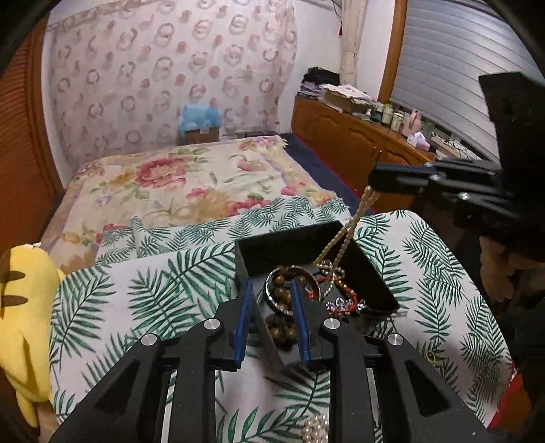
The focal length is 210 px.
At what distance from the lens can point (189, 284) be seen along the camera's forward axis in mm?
222

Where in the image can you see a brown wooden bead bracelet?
[281, 329]

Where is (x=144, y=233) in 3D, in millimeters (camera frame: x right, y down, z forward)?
(-367, 3, 522)

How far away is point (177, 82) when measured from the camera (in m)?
1.310

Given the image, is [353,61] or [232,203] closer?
[232,203]

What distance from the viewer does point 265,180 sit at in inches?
36.65

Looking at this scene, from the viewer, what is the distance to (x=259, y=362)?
0.173 metres

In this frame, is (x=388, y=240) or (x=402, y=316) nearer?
(x=402, y=316)

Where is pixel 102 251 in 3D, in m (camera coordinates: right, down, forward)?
(-0.540, 0.063, 0.504)

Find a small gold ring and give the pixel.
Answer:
(431, 357)

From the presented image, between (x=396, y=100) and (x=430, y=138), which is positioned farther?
(x=396, y=100)

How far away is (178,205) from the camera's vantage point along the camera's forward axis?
0.732 meters

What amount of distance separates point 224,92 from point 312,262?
1.901 meters

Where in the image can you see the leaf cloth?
(170, 290)

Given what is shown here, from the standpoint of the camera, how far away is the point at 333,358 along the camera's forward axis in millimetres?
64

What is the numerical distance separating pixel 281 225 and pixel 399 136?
1261 mm

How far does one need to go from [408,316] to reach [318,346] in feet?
0.755

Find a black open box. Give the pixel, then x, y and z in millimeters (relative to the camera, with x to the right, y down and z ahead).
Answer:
(370, 269), at (104, 40, 204)

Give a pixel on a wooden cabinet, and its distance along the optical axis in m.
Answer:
(344, 143), 1.507 m

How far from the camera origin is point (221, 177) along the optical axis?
0.922m

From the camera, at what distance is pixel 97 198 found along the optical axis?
0.679 metres

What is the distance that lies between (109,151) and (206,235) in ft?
5.396

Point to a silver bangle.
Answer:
(273, 300)
